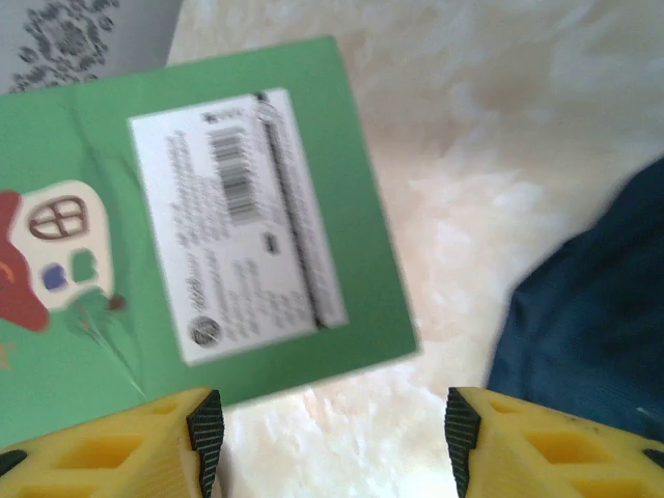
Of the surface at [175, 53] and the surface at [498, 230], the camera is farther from the surface at [175, 53].
